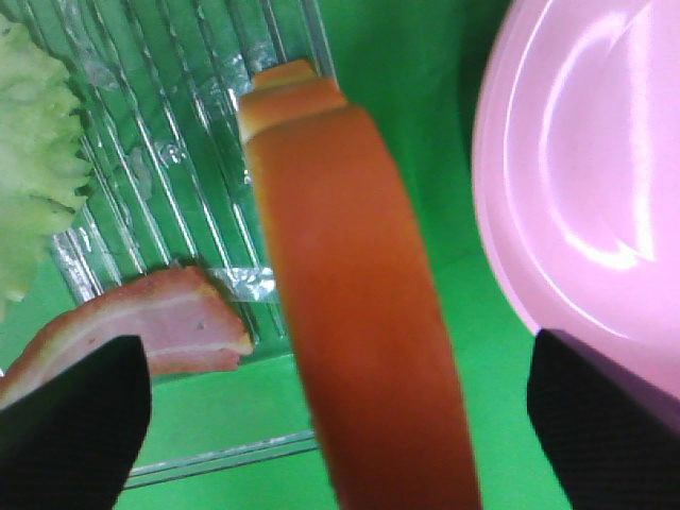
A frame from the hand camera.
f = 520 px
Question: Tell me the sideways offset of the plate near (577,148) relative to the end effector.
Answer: Right by 8.3 cm

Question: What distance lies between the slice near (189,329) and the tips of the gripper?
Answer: 10.5 cm

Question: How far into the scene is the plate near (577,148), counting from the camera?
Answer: 18.1 cm

